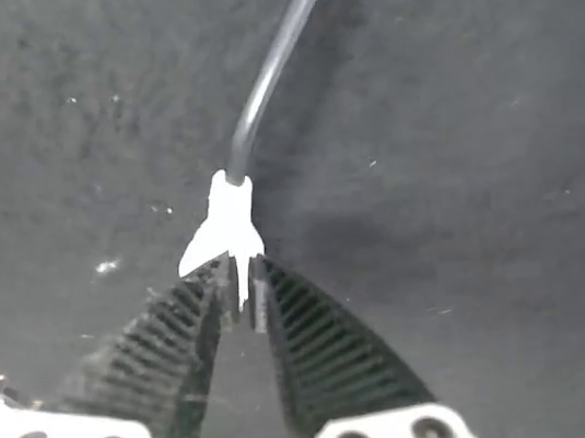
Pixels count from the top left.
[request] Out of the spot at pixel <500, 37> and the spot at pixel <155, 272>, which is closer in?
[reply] It looks like the spot at pixel <500, 37> is nearer.
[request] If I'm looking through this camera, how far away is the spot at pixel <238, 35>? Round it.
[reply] 12cm or so.
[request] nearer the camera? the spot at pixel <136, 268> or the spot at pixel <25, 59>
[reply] the spot at pixel <25, 59>
